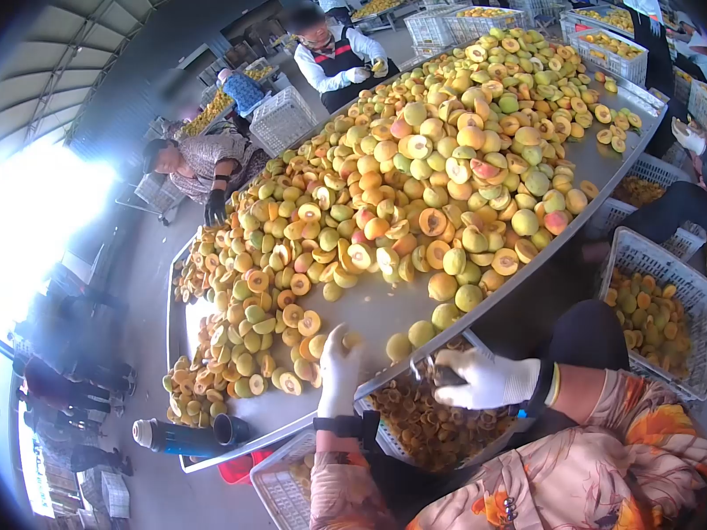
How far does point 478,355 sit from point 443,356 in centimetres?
4.8

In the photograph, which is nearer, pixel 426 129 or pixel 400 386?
pixel 426 129

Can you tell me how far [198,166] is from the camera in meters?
1.191

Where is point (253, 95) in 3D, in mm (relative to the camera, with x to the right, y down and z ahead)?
(-1206, -2029, 2628)

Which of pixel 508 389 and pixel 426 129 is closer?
pixel 508 389

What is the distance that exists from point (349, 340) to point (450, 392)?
0.806ft

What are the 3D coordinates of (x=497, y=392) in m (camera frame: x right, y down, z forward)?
(0.174, 0.155, 0.271)

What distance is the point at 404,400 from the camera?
0.675 meters

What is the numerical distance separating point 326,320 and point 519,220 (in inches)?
20.18

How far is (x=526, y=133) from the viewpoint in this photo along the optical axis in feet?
1.662

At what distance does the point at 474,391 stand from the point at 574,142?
0.804 meters

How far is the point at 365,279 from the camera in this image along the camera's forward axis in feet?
2.183

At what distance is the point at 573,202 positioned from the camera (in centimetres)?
44.8

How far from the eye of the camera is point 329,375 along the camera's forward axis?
1.438 ft

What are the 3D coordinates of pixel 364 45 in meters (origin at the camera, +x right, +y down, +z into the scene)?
(0.048, -1.224, 1.149)

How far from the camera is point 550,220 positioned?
463 mm

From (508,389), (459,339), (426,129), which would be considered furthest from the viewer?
(459,339)

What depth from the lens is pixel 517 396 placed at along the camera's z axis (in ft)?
0.868

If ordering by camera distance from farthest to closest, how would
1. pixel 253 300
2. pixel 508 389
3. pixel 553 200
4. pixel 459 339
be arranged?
pixel 253 300 > pixel 459 339 > pixel 553 200 > pixel 508 389

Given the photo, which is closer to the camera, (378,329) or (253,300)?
(378,329)

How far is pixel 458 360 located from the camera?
30.8 cm

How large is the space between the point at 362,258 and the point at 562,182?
527mm

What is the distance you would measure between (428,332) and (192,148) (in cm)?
128.8
